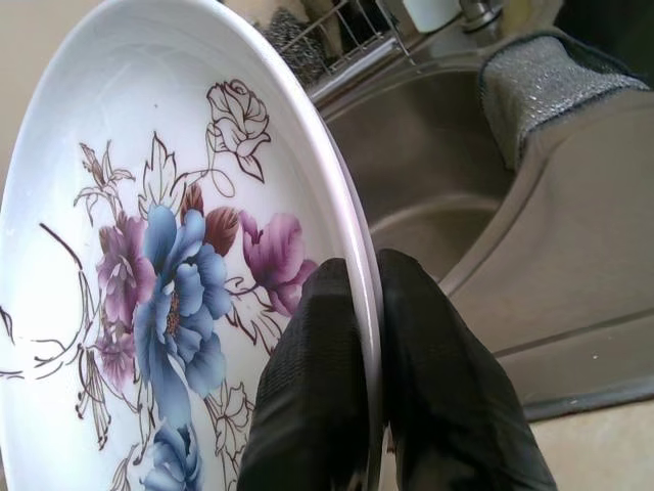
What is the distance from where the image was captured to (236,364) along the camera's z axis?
127mm

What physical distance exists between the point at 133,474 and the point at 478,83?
0.346 m

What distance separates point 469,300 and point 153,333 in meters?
0.121

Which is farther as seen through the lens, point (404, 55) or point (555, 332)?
point (404, 55)

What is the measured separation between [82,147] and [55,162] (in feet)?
0.051

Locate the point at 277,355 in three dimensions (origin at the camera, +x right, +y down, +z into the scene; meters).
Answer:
(-0.008, 0.018, 0.065)

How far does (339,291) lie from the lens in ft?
0.238

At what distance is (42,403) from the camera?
0.184 m

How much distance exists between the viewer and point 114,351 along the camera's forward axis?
0.174 meters

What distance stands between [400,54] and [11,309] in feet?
1.437

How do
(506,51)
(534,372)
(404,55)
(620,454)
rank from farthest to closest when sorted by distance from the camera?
(404,55), (506,51), (534,372), (620,454)

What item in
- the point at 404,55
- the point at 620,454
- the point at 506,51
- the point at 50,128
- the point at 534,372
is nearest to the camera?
the point at 620,454

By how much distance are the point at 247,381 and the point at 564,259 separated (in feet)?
0.392

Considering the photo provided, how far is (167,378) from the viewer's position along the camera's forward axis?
148 millimetres

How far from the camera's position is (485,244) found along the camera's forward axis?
18.3 cm

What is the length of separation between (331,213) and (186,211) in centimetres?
8.1

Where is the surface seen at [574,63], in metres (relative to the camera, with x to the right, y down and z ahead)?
(0.147, -0.105, 0.246)

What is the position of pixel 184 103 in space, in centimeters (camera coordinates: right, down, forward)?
(-4.7, -4.5, 13.7)

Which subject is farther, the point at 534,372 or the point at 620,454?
the point at 534,372

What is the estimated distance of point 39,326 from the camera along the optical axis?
19.0cm

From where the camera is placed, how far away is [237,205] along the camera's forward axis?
12.6 centimetres

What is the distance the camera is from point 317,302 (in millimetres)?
70

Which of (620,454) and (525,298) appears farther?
(525,298)
